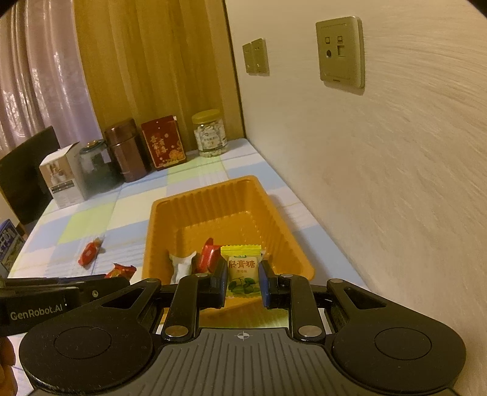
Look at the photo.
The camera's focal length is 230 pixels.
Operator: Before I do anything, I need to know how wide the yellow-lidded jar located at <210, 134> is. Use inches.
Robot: The yellow-lidded jar located at <210, 134>: about 3.9 inches.
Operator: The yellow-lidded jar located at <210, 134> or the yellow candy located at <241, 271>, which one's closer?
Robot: That's the yellow candy.
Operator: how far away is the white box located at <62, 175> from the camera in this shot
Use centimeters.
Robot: The depth is 57.4 centimeters.
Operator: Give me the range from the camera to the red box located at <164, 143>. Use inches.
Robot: About 26.2 inches.
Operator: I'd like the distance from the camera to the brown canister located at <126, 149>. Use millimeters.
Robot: Looks like 635 millimeters.
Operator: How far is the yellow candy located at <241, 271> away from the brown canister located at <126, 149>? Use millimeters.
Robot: 662 millimeters or so.
